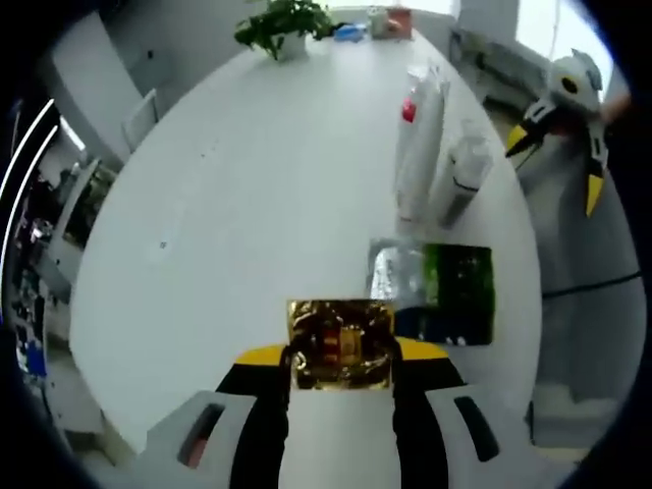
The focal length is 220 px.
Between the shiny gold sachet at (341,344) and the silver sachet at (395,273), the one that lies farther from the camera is the silver sachet.
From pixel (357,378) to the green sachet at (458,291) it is 16.0 cm.
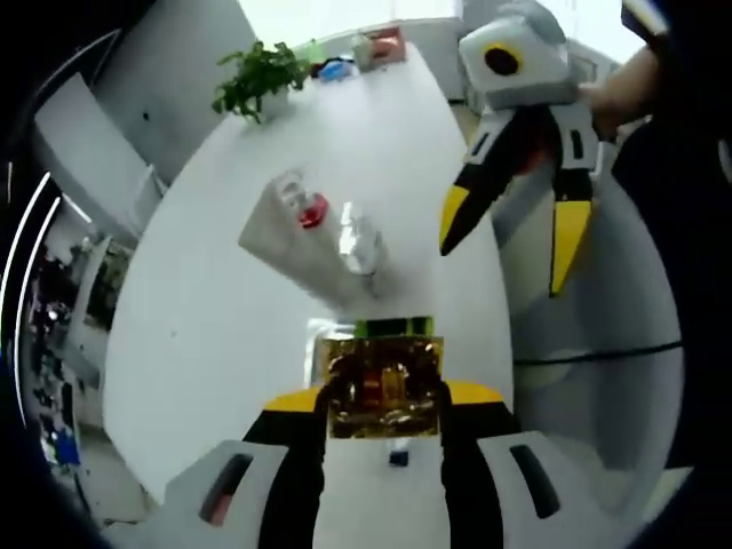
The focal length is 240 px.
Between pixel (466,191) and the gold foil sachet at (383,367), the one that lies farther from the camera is pixel (466,191).
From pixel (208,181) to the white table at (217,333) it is 57.6 cm.
